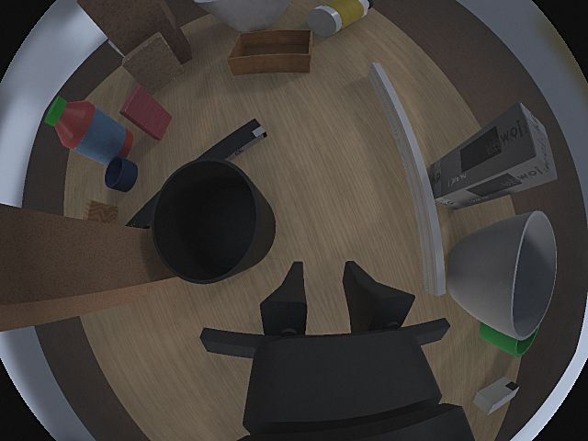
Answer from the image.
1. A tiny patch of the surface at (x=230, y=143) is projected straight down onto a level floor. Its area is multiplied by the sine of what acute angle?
approx. 90 deg
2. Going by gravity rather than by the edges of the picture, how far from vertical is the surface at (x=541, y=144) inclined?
approx. 90 deg
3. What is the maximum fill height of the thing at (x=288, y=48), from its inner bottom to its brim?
approx. 1.0 inches
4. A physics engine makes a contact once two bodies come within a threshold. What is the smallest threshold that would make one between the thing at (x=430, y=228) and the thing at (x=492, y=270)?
approx. 0.5 inches
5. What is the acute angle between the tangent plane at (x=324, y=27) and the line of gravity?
approx. 0 deg
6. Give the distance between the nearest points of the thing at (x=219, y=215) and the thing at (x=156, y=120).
approx. 4.1 inches
